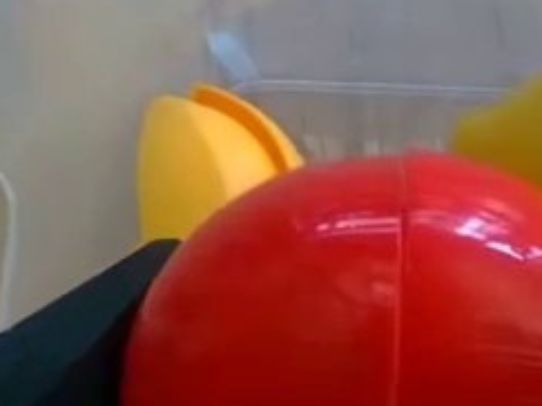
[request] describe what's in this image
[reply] A close-up of a glossy red rounded object with a dark piece at the lower left, yellow objects behind it, and what looks like a clear container in the background.
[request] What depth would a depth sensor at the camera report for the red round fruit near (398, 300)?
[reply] 67 mm
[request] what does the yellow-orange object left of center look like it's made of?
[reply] Smooth plastic, by the look of it
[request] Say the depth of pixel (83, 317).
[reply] 80 mm
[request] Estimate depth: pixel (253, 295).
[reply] 70 mm
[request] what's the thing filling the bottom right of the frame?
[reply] It's a shiny, rounded red object with a seam running down it, like a toy fruit or ball.
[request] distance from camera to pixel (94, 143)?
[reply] 169 mm
